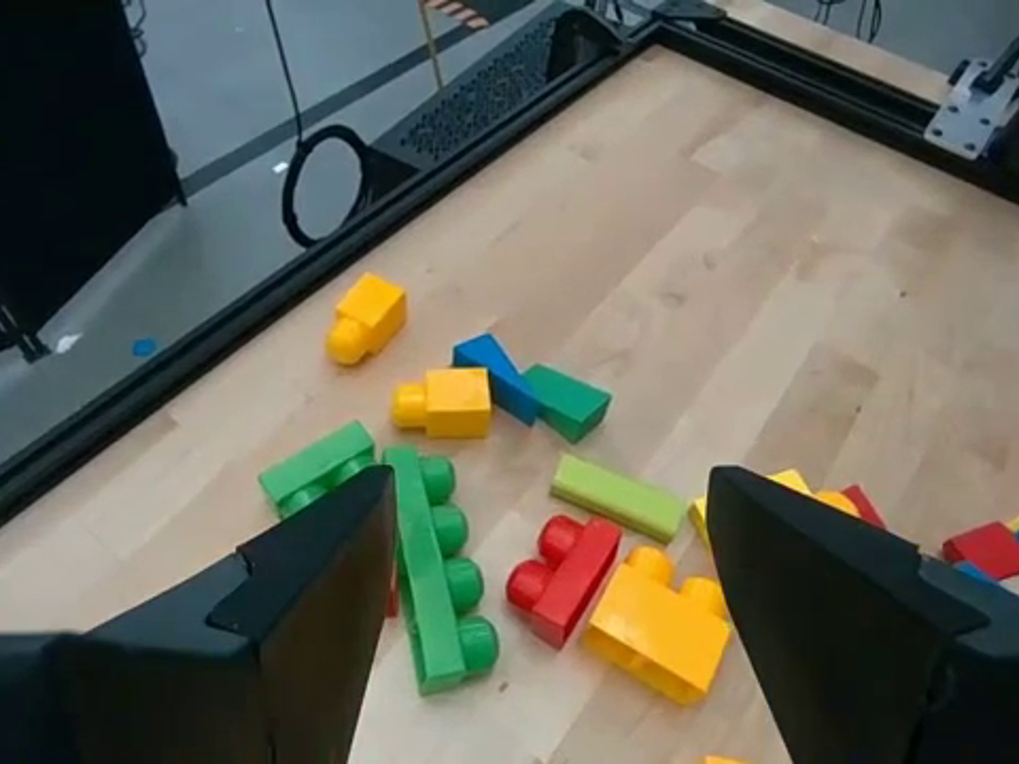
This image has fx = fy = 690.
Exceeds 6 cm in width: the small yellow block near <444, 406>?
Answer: No
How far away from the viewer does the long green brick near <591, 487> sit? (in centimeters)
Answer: 40 cm or so.
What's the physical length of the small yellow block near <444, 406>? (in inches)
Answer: Maybe 2 in.
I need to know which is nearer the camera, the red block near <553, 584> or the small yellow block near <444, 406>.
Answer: The red block sits closer.
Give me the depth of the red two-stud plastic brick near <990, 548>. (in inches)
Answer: Estimated at 15 in.
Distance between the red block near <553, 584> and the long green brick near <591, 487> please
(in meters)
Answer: About 0.07 m apart.
